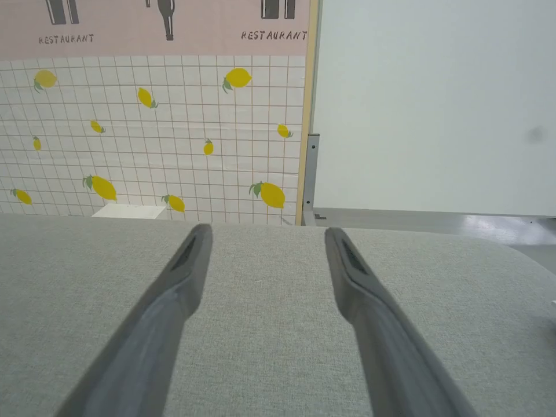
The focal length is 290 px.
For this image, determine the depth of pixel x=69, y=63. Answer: Roughly 774 mm from the viewpoint.
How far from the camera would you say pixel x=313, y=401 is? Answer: Close to 202 mm.
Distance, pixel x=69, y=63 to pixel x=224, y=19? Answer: 475 mm or so.
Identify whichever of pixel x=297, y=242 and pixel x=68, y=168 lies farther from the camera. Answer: pixel x=68, y=168
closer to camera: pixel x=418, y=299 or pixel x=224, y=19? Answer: Pixel x=418, y=299 sits closer.
